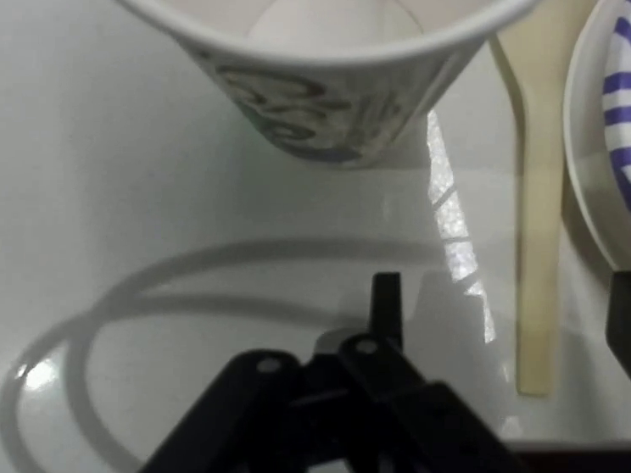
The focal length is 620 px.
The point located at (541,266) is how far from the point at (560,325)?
2.0 centimetres
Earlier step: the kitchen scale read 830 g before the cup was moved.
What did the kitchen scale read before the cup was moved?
830 g
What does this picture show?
A black gripper is over a shiny white surface with a patterned paper cup, a pale wooden utensil and part of a white dish with something blue-and-white striped in it.
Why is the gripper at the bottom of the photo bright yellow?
The gripper isn't yellow; it is black.
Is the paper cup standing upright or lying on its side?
Standing upright
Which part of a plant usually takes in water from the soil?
The roots
